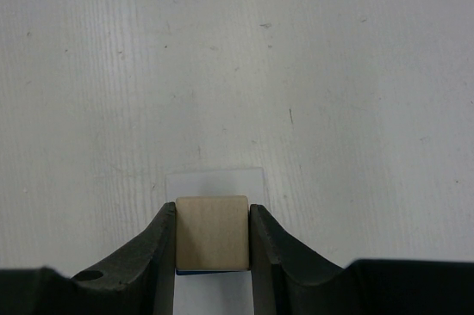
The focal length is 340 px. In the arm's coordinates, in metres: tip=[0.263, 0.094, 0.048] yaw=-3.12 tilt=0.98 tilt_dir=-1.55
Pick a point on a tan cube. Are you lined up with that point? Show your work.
Tan cube: at (212, 236)
Spot straight below the gripper: (216, 204)
Gap right in the picture ≈ -0.001 m
Gap up in the picture ≈ -0.012 m
Picture right, in the arm's axes = (cos(yaw), sin(yaw)) = (cos(-3.12), sin(-3.12)) = (-1.000, -0.022)
Picture up, in the arm's axes = (-sin(yaw), cos(yaw)) = (0.022, -1.000)
Move = gap right × picture right + gap up × picture up = -0.001 × (-1.000, -0.022) + (-0.012) × (0.022, -1.000) = (0.001, 0.012) m
Goal = tip + move = (0.263, 0.094) + (0.001, 0.012) = (0.264, 0.106) m
Length of the move = √(0.001² + 0.012²) = 0.012 m
Lined up (within 0.02 m)? 0.012 < 0.02, so yes
